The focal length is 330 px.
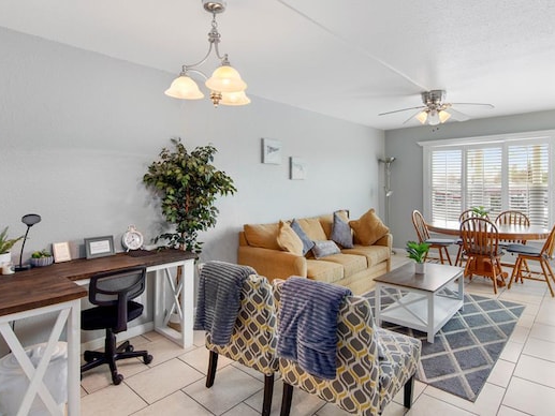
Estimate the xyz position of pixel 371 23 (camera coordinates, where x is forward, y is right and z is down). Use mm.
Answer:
(2257, 655, -1277)

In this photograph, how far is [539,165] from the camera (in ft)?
16.2

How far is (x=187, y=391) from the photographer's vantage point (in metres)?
2.33

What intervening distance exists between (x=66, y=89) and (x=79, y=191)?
2.68 feet

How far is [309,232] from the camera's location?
15.2 ft

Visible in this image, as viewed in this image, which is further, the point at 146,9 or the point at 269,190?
the point at 269,190

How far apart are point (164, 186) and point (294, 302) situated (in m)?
1.95

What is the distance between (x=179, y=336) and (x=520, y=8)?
360 centimetres

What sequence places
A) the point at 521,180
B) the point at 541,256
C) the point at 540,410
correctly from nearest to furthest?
1. the point at 540,410
2. the point at 541,256
3. the point at 521,180

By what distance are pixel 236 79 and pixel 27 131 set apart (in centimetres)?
177

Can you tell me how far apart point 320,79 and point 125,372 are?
3.20m

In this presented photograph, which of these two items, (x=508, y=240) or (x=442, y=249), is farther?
(x=442, y=249)

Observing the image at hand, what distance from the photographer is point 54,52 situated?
2730 millimetres

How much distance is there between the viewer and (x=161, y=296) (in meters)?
3.37

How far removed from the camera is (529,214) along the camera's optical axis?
199 inches

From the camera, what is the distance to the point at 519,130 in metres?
5.09

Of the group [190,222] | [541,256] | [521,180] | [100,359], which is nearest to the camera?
[100,359]

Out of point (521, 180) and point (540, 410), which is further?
point (521, 180)

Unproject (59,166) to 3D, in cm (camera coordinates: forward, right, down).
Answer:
(277, -172, -33)

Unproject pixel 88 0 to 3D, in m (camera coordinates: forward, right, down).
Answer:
(2.12, -1.15, -1.27)

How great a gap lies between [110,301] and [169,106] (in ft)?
6.32

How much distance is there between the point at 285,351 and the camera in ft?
5.83

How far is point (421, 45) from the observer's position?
259cm
